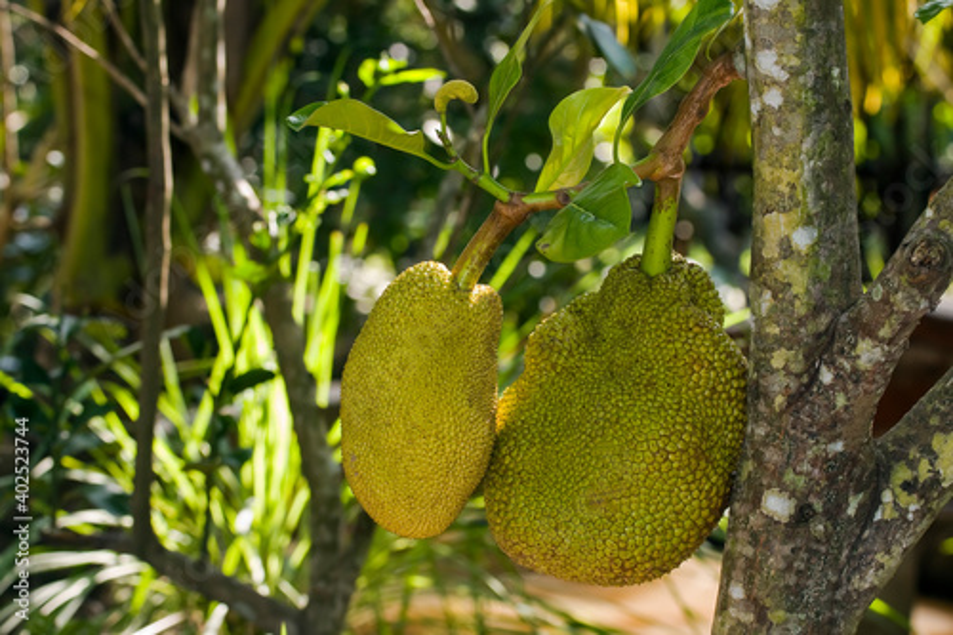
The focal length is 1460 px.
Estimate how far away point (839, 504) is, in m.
1.378
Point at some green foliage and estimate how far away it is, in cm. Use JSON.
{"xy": [576, 136], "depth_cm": 141.6}
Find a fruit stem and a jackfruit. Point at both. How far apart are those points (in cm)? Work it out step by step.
Fruit stem: at (662, 227), depth ≈ 142.8 cm
Jackfruit: at (618, 431), depth ≈ 138.9 cm
Difference across the image ≈ 20.1 cm
Depth difference = 142.8 − 138.9 = 3.9 cm
Distance = √(difference across the image² + depth difference²) = √(20.1² + 3.9²) = 20.5 cm
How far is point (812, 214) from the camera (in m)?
1.351
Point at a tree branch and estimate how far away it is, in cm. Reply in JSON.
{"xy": [193, 578], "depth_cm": 213.8}
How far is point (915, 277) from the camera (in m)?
1.313
